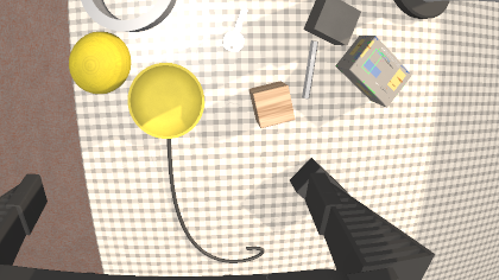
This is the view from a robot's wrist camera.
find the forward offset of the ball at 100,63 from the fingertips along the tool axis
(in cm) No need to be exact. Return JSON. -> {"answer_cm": 21}
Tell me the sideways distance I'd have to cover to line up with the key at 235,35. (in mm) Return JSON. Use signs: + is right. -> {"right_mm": 53}
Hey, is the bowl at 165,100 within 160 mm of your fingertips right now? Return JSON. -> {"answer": false}
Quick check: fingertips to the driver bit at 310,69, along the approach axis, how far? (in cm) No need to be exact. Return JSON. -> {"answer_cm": 26}
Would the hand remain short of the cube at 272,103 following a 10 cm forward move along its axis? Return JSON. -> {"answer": true}
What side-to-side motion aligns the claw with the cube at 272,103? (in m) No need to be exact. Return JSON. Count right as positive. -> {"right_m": 0.09}
